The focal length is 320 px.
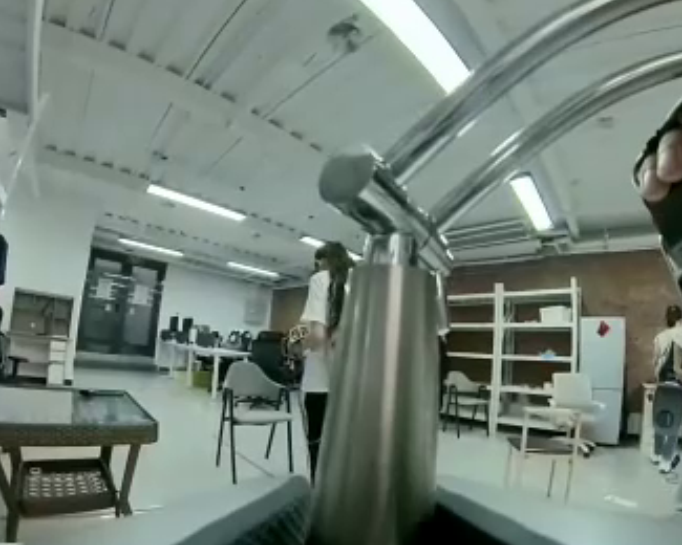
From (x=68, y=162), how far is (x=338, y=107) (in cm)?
323.2

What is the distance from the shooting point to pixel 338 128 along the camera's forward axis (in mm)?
2781

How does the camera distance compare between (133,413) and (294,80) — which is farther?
(294,80)

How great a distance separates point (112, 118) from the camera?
8.403 ft

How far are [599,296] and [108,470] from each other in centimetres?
510.8

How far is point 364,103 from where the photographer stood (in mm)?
2448

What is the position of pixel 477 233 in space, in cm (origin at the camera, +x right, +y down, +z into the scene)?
(190.7, -57.6, 425.7)

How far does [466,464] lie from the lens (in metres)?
2.351

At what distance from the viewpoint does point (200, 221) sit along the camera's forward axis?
4.822 meters

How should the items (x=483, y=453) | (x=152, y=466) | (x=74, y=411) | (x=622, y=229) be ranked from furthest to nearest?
(x=622, y=229) > (x=483, y=453) > (x=152, y=466) > (x=74, y=411)

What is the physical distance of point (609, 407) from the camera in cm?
266.3

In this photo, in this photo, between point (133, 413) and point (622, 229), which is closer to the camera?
point (133, 413)

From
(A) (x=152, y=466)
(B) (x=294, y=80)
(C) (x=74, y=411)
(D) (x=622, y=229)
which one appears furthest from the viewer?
(D) (x=622, y=229)

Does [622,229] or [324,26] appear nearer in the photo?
[324,26]

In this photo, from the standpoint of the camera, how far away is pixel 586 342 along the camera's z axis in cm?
306.9

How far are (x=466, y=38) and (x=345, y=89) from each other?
3.140 feet

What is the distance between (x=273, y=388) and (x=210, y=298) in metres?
3.159

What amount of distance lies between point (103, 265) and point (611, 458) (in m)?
7.541

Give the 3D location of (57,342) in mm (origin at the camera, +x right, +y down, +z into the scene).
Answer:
(-3825, 828, 3365)

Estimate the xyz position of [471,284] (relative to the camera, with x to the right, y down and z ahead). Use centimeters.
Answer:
(204.5, 15.2, 476.2)

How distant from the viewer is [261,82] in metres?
2.276

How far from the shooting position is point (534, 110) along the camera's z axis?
2.043 m

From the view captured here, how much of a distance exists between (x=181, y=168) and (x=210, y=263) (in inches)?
75.10
